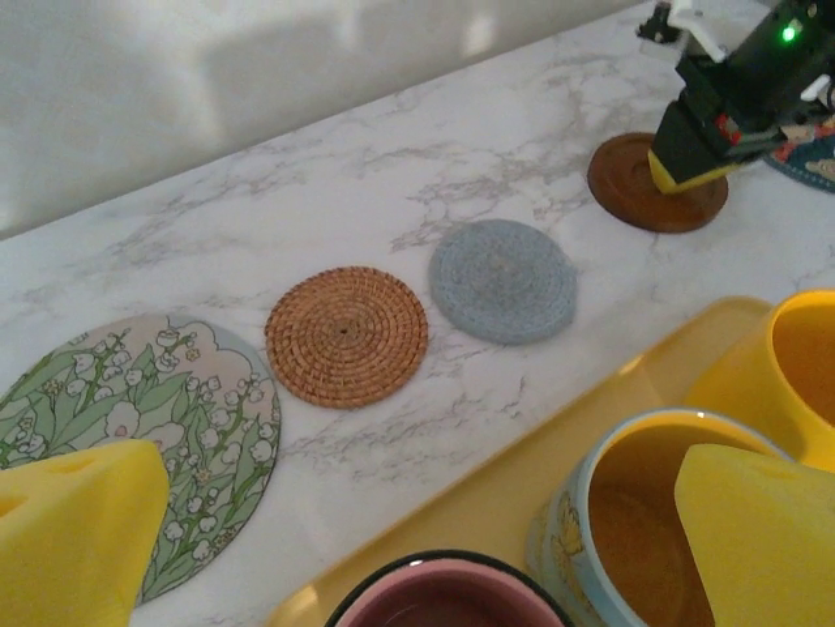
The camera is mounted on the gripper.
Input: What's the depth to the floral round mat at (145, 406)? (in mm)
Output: 314 millimeters.
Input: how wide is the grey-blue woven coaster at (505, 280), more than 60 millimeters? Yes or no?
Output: yes
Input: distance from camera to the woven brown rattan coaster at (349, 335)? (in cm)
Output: That's 33.9 centimeters.
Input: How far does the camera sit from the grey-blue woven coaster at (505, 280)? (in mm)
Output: The grey-blue woven coaster at (505, 280) sits about 362 millimeters away.
